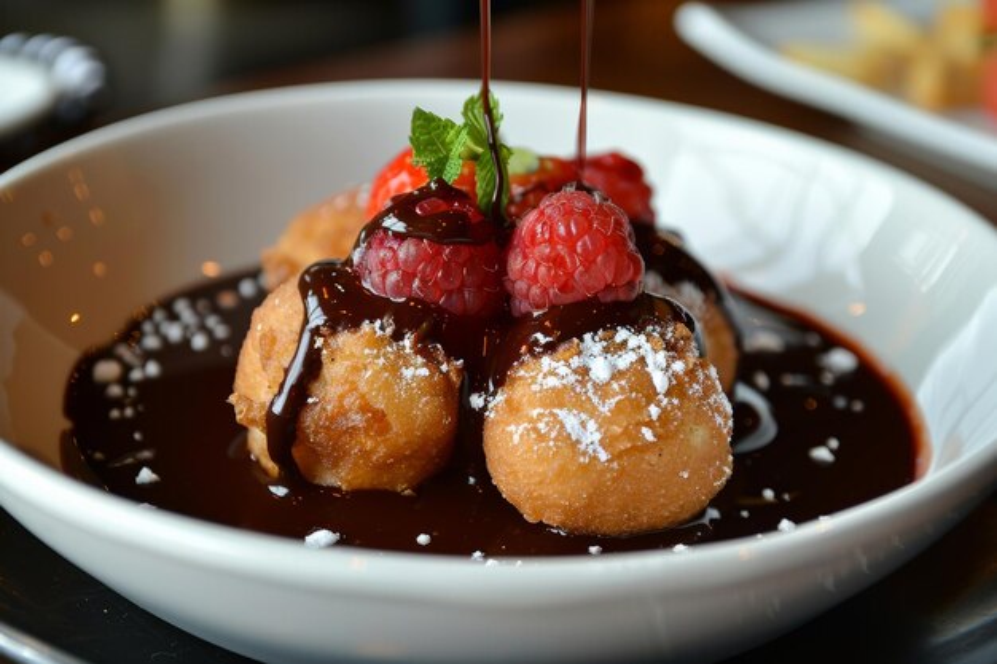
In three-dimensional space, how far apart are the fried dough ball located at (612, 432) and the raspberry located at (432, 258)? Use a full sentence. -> The distance of the fried dough ball located at (612, 432) from the raspberry located at (432, 258) is about 41 mm.
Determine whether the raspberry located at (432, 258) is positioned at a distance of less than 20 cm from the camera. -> no
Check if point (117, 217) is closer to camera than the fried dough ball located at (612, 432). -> no
